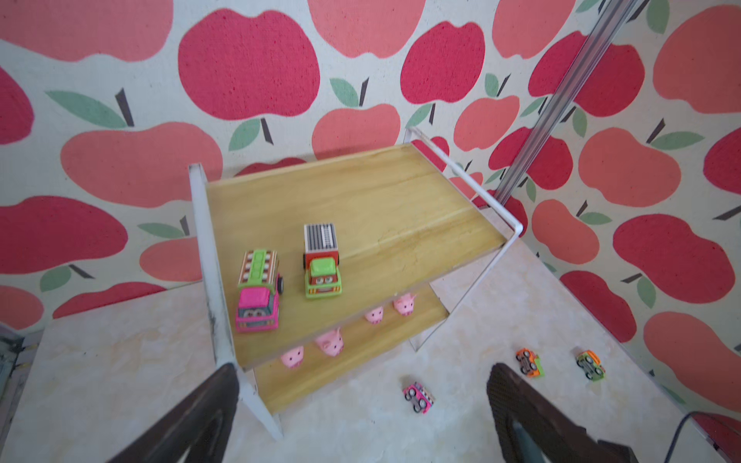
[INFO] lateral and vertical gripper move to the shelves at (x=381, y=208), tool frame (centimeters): 1.8 right, 2.8 down
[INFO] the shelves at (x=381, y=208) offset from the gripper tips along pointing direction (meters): 0.211
